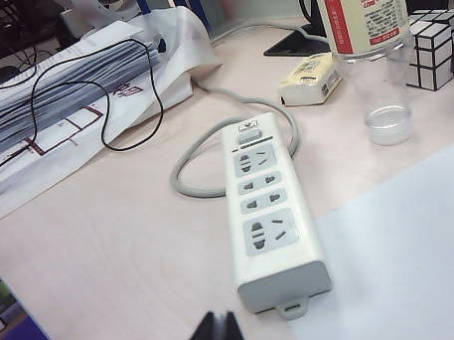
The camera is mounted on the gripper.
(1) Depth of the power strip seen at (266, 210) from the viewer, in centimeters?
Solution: 31.2
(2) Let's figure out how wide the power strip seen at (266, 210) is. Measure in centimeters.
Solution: 5.5
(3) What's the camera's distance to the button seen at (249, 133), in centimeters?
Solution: 40.4
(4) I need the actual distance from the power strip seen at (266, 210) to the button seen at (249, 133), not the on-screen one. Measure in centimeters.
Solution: 10.8
